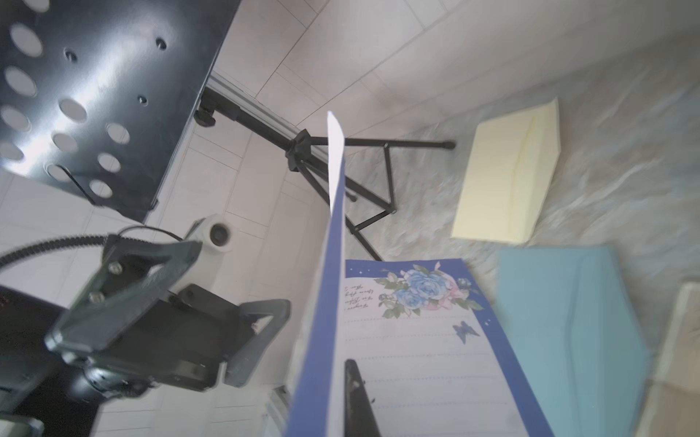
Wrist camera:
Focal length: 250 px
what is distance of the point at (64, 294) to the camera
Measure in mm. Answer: around 519 mm
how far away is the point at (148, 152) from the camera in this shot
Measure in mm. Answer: around 328 mm
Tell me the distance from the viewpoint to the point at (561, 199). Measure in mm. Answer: around 351 mm
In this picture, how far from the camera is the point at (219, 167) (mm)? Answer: around 674 mm
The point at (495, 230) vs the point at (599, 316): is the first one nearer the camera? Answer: no
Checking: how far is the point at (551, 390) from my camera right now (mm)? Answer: around 302 mm
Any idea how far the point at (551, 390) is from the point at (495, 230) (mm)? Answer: around 212 mm
